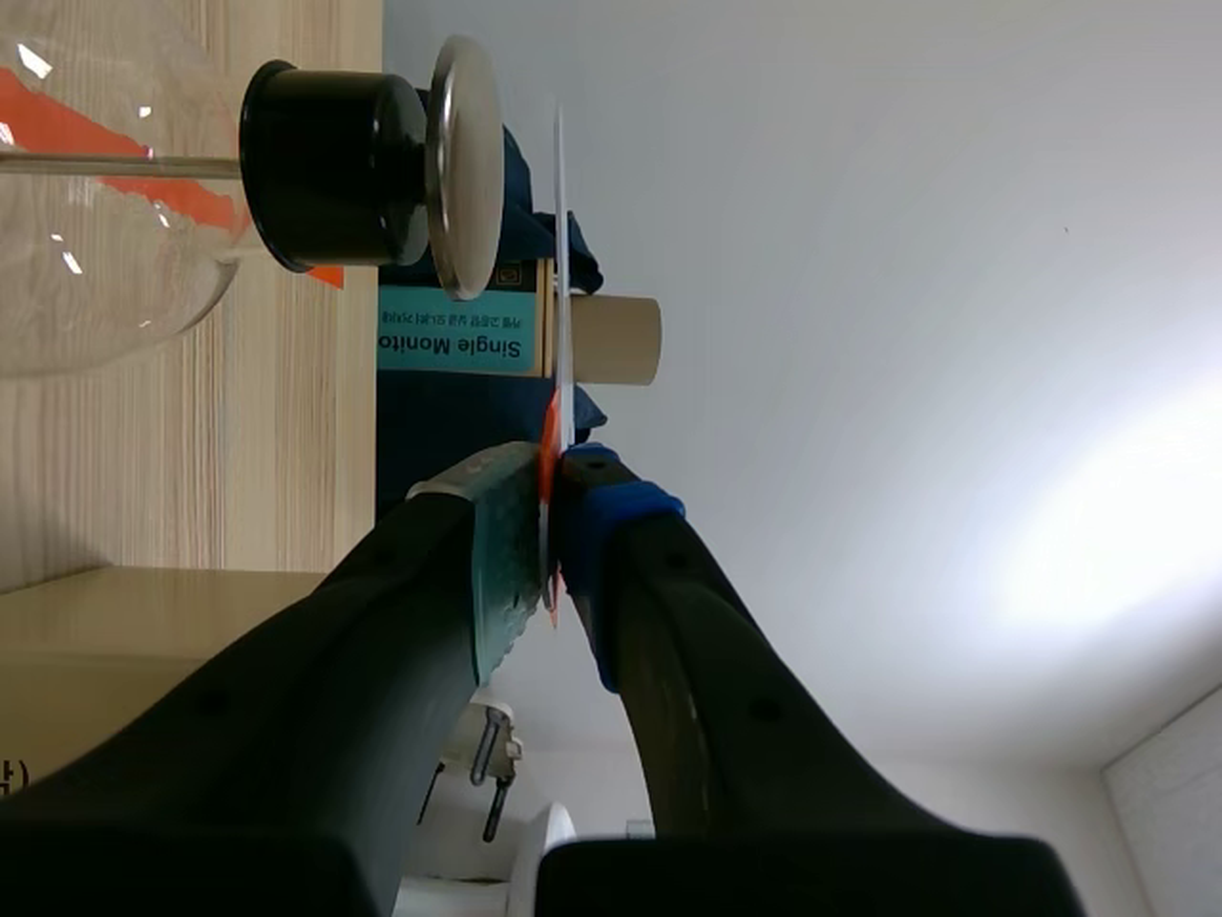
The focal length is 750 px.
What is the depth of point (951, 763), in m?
2.233
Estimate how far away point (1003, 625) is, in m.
1.659
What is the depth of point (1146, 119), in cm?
86.4
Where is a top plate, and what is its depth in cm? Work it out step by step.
Position in the image: (464, 144)
Opposite edges: (464, 37), (464, 298)
Apparent size = 298 - 37 = 261 px
True size ~ 4.7 cm
Distance = focal length * true size / apparent size = 750 * 4.7 / 261 = 13.5 cm
